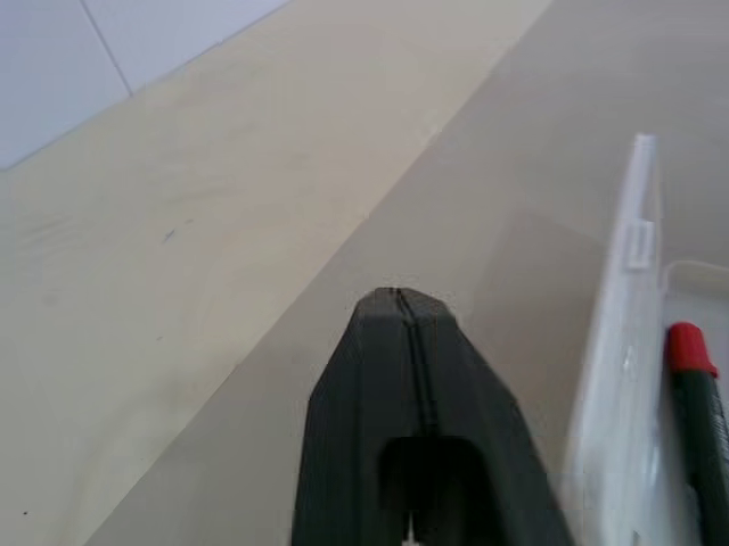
- pixel column 202, row 333 depth (from camera): 287 mm
- point-to-point distance pixel column 140, row 59–pixel column 121, row 464: 470 mm
- camera proximity pixel column 121, row 464 vs pixel column 140, row 59: Pixel column 121, row 464
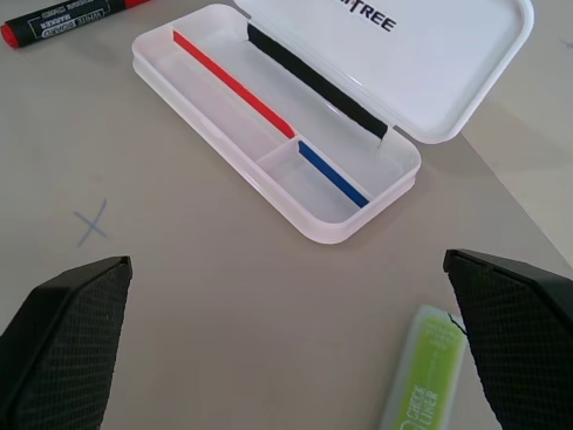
- pixel column 545, row 282 depth (from camera): 77 mm
- point-to-point distance pixel column 74, row 363–pixel column 314, row 210: 207 mm
- camera proximity pixel column 441, row 40 vs pixel column 55, row 420: Pixel column 55, row 420
